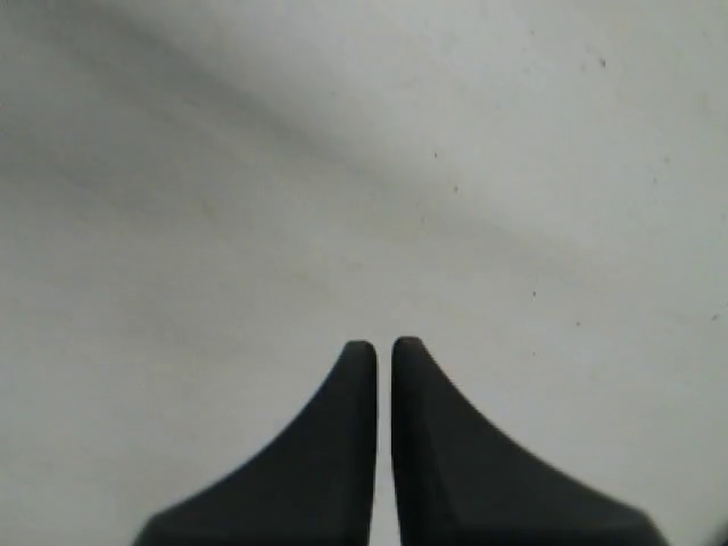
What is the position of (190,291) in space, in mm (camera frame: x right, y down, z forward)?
(-57, 14, 186)

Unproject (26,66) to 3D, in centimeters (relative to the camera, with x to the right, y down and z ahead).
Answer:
(-8.2, -4.5, 13.9)

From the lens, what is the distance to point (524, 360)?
0.822 ft

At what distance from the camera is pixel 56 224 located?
6.39 inches

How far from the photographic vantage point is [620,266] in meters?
0.235

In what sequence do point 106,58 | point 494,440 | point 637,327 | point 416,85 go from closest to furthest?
point 494,440 → point 106,58 → point 416,85 → point 637,327

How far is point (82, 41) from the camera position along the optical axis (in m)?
0.139

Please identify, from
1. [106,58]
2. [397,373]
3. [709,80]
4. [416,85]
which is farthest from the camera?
[709,80]

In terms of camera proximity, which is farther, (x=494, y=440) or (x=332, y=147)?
(x=332, y=147)

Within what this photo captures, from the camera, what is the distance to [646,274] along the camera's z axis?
9.53 inches

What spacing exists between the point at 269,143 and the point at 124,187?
4.3cm

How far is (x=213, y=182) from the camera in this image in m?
0.168

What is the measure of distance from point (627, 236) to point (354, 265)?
11.3 cm

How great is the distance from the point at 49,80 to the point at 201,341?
0.096 metres

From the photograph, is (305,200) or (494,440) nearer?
(494,440)

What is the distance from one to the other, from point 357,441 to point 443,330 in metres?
0.154

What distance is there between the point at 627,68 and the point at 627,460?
233 millimetres

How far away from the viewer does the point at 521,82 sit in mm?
177

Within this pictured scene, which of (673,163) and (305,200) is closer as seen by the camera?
(305,200)

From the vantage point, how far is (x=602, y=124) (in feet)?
0.638

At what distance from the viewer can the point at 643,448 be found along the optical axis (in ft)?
1.048

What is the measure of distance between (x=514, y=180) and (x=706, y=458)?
0.874 feet

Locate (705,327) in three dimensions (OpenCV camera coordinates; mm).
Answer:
(166, 37, 274)
